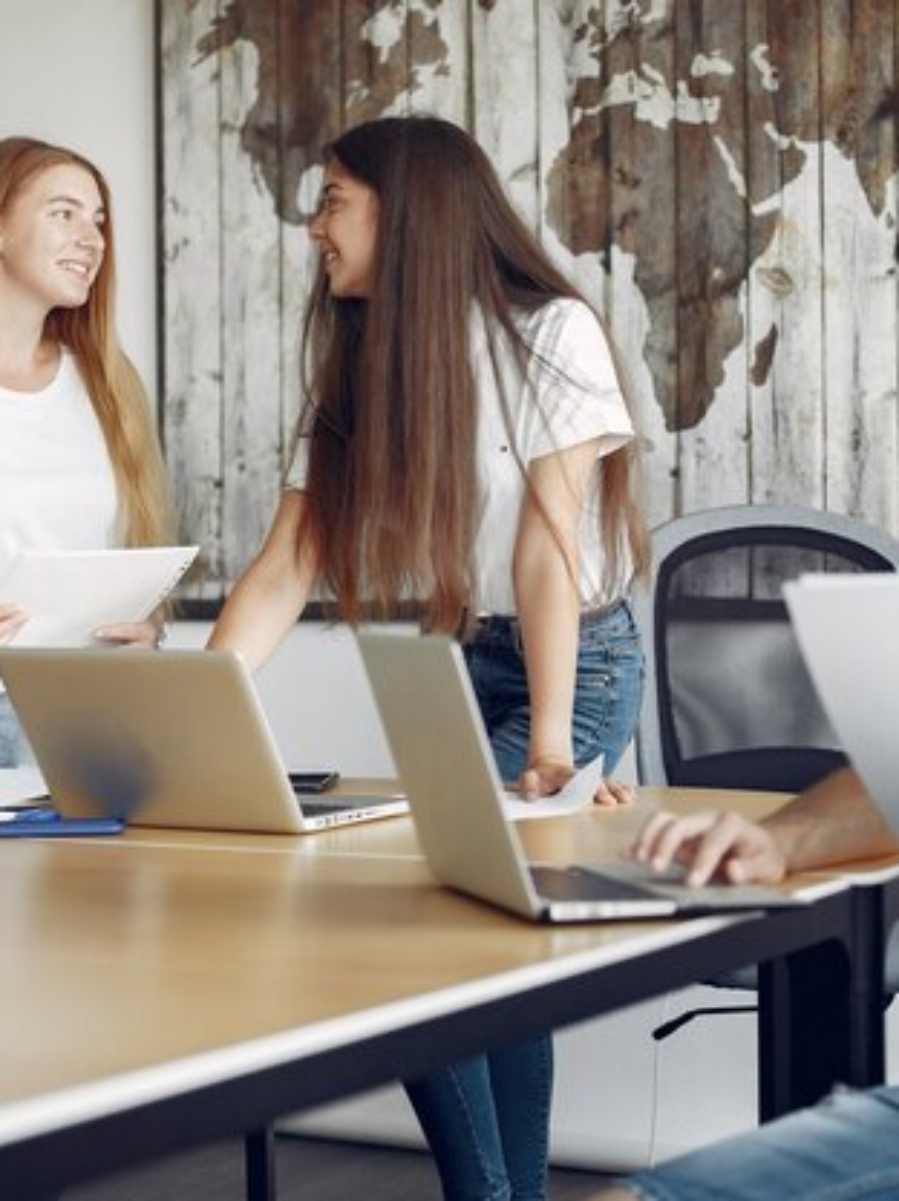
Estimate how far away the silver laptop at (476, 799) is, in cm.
152.2
